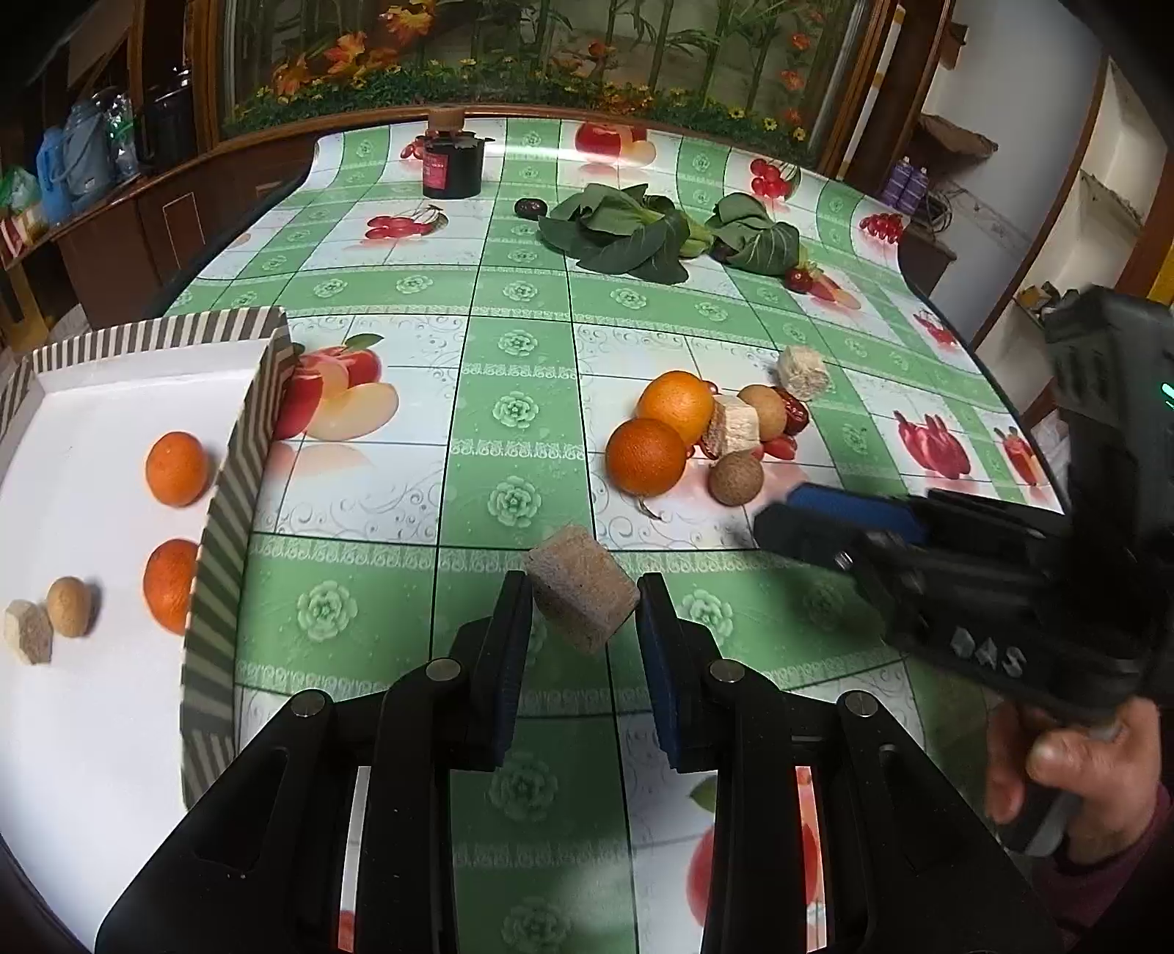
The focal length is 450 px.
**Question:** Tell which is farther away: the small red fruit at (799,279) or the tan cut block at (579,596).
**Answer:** I'd go with the small red fruit.

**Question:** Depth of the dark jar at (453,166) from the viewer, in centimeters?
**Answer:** Around 31.9 cm.

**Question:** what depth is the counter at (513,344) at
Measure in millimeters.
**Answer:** Close to 228 mm.

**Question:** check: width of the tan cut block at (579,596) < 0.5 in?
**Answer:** no

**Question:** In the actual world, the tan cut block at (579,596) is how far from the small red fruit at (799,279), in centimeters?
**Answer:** It comes to 35.6 cm.

